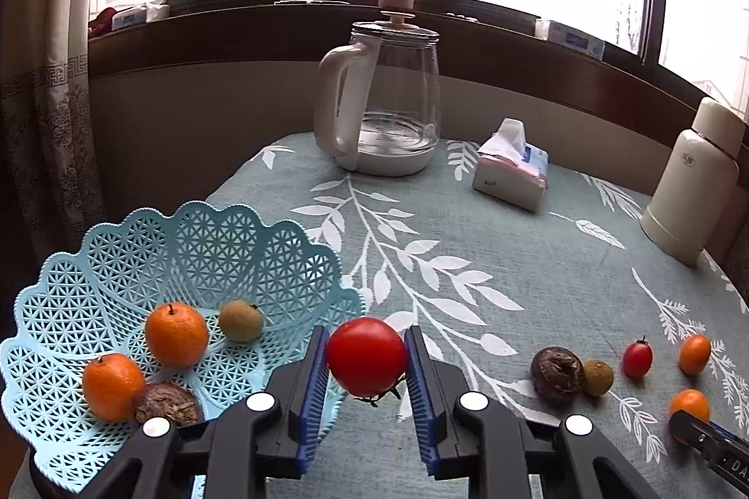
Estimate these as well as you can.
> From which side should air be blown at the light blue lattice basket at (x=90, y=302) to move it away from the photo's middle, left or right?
Right.
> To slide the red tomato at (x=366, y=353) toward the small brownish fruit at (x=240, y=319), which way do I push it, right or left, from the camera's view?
Left.
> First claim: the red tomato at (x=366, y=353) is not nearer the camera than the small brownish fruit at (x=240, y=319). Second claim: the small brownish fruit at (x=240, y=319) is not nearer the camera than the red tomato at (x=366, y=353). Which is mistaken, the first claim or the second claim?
The first claim.
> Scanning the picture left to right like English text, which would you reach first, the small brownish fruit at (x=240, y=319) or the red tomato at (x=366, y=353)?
The small brownish fruit.
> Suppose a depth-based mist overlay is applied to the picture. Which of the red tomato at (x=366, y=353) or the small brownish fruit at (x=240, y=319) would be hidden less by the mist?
The red tomato.
